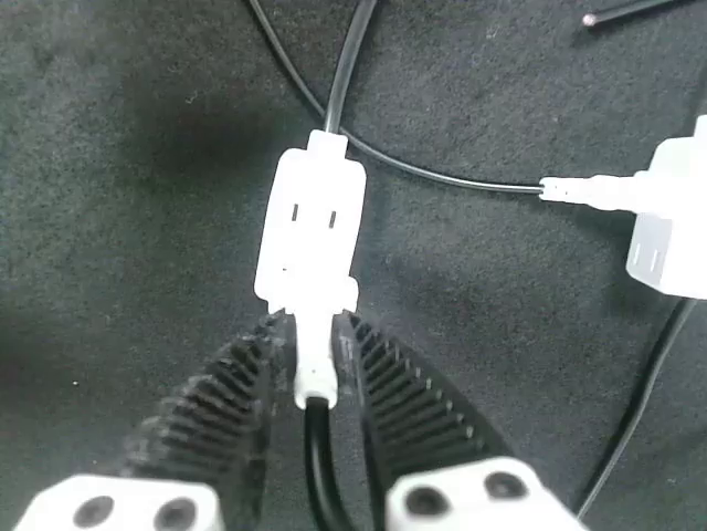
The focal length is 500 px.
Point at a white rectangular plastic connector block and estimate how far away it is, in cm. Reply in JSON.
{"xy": [668, 243], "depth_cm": 15.7}
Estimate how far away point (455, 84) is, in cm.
16.4
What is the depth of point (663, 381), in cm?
20.1
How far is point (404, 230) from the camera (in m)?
0.179
